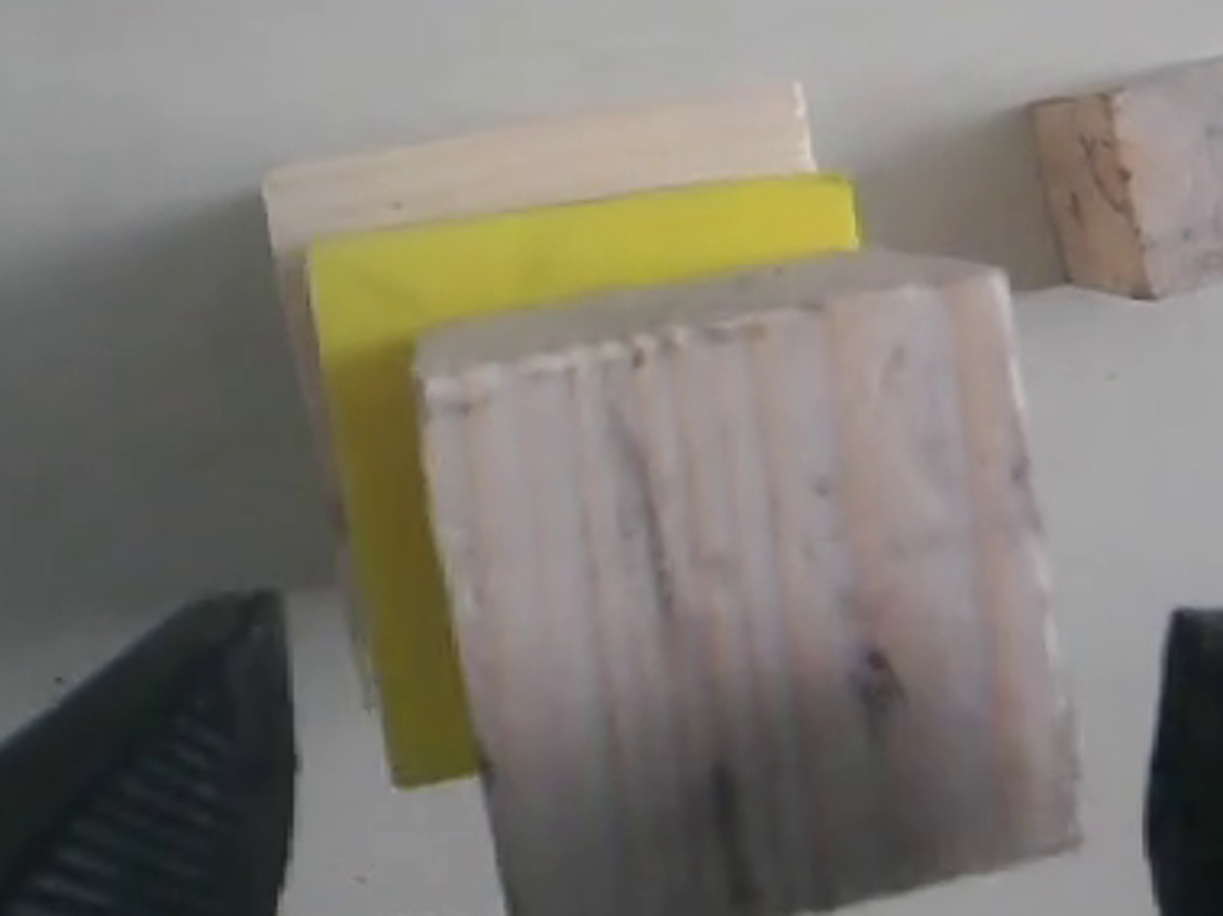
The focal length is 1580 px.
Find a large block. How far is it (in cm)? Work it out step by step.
Location: (737, 520)
Edge pixels: (462, 658), (1041, 545)
Span in the image = sqrt((1041 - 462)**2 + (658 - 545)**2) = 590 px
Actual span ~ 4.7 cm
Distance from the camera = focal length * actual span / span in the image = 1580 * 4.7 / 590 = 12.6 cm
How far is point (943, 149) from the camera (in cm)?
32.1
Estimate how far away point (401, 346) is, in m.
0.167
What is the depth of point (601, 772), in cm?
12.5
